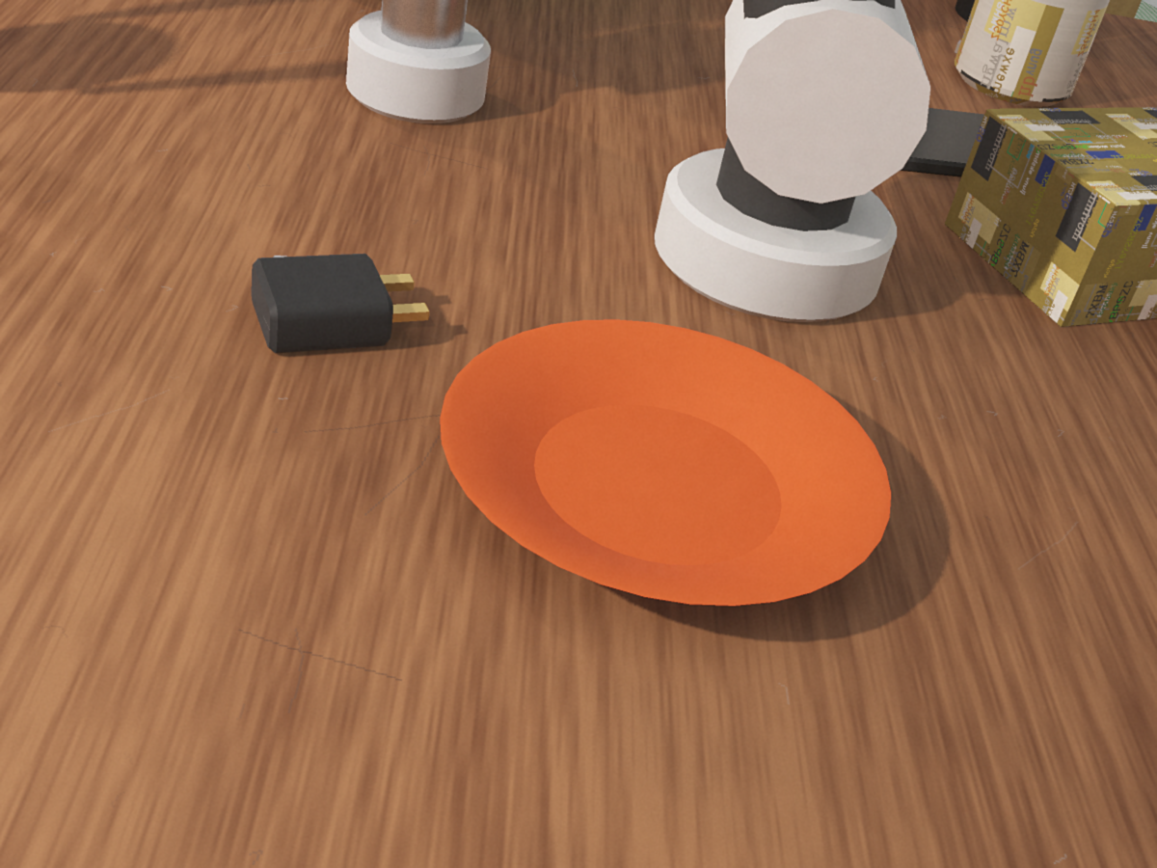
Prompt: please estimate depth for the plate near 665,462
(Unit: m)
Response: 0.490 m.

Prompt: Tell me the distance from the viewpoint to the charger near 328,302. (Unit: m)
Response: 0.506 m.

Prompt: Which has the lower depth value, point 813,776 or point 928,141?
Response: Point 813,776.

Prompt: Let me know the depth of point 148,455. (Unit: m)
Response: 0.453 m.

